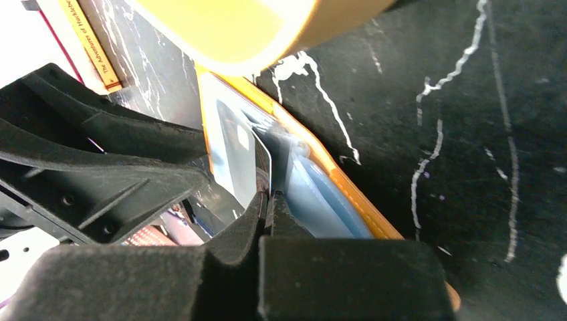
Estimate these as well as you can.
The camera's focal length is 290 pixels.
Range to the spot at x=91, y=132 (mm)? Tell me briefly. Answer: About 197 mm.
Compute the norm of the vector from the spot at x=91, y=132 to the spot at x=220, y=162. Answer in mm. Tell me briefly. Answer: 92 mm
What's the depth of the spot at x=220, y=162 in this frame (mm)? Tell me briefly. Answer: Close to 199 mm.
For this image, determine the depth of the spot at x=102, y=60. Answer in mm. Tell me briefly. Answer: The camera is 334 mm from the spot at x=102, y=60.
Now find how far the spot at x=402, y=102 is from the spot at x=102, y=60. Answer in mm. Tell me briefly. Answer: Close to 364 mm.
